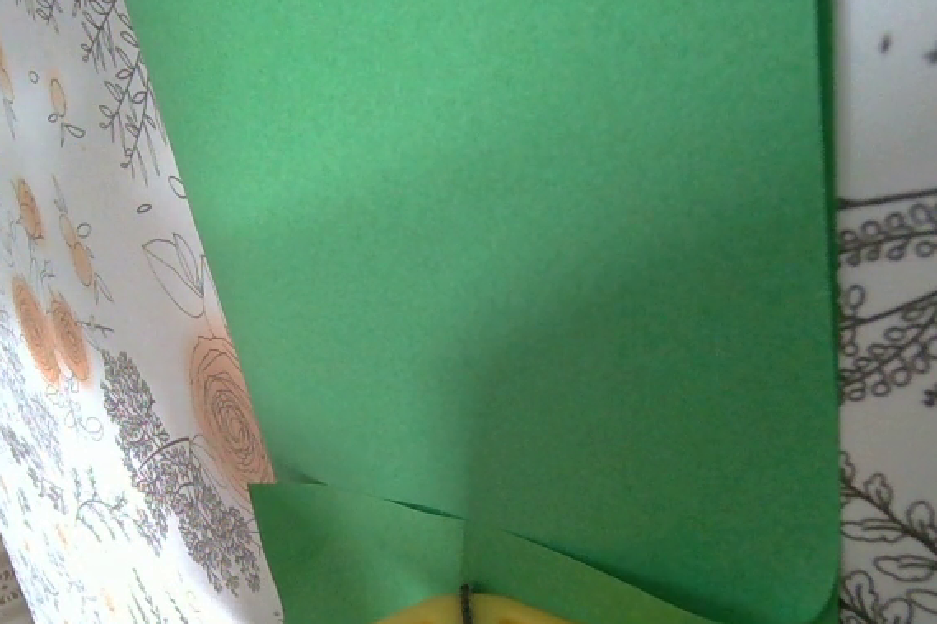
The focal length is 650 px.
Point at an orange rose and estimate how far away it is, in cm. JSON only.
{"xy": [223, 410], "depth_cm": 13.5}
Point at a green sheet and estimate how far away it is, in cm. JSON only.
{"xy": [512, 221], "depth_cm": 6.7}
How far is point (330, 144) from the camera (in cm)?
8.4
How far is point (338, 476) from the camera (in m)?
0.109
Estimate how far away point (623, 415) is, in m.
0.065
